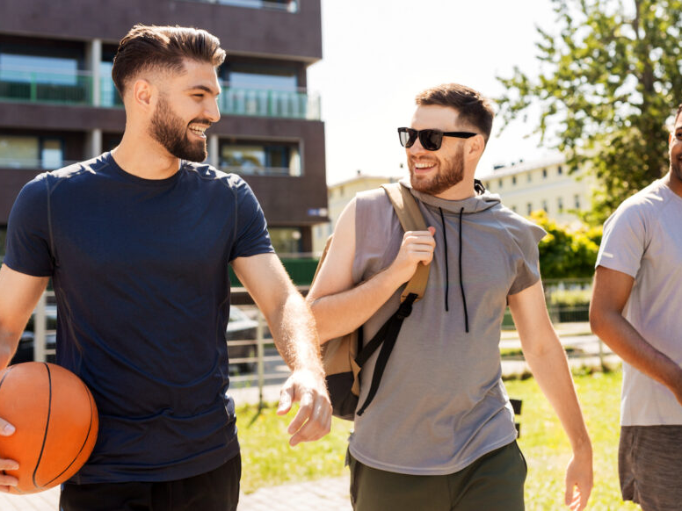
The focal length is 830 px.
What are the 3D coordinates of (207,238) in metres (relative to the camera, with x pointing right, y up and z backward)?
(-0.47, 0.06, -2.98)

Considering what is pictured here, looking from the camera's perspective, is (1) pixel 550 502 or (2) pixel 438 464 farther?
(1) pixel 550 502

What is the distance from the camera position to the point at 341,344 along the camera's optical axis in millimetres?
3367

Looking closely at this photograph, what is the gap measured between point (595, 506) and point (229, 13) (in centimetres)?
2948

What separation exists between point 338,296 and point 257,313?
11.8 m

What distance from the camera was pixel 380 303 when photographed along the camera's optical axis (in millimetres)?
3161

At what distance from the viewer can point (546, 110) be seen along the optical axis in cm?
2560

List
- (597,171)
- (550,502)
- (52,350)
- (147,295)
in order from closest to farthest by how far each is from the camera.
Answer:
(147,295), (550,502), (52,350), (597,171)

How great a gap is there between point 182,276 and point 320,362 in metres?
0.62

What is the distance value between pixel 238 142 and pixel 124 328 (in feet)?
103

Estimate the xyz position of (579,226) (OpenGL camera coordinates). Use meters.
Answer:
(8.04, 0.96, -27.54)

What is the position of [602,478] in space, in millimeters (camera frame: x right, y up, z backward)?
(2383, -2039, -7444)

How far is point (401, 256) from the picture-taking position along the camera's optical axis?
316 centimetres

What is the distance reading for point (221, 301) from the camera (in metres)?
3.06

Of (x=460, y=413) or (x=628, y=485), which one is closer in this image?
(x=460, y=413)

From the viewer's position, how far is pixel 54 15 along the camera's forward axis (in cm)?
3108

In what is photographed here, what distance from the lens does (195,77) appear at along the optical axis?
9.91ft

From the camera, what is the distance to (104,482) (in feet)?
9.15

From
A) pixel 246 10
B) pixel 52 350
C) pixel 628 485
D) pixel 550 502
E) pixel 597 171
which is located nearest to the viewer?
pixel 628 485

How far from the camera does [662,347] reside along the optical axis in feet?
13.0

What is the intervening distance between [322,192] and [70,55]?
11034 mm

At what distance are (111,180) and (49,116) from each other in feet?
98.3

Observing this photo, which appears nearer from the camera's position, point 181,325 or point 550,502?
point 181,325
